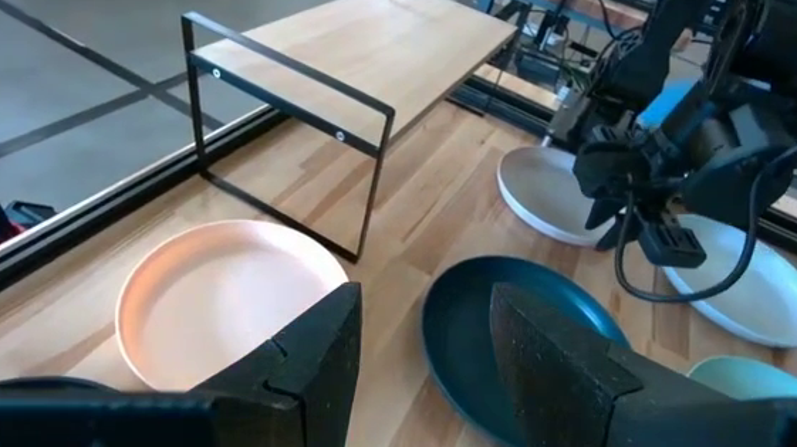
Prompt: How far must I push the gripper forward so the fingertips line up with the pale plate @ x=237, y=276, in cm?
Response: Estimated 28.5cm.

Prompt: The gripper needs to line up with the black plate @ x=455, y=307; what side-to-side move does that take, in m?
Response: I'd say 0.050m to the right.

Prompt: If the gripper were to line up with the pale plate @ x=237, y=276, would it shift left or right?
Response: Easy: left.

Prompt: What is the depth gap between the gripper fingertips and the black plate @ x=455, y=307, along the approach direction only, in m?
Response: Close to 0.286m.

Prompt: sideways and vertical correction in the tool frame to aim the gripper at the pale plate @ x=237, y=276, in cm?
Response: Move the gripper 15.2cm to the left and 13.5cm down.

